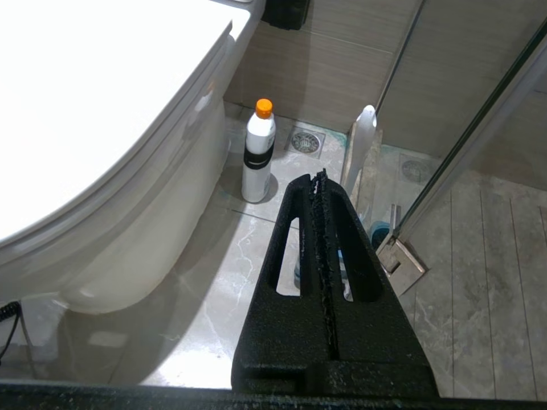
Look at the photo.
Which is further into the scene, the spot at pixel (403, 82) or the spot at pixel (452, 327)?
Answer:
the spot at pixel (403, 82)
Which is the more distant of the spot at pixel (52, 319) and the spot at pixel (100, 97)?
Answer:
the spot at pixel (52, 319)
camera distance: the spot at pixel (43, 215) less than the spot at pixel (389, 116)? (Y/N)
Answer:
Y
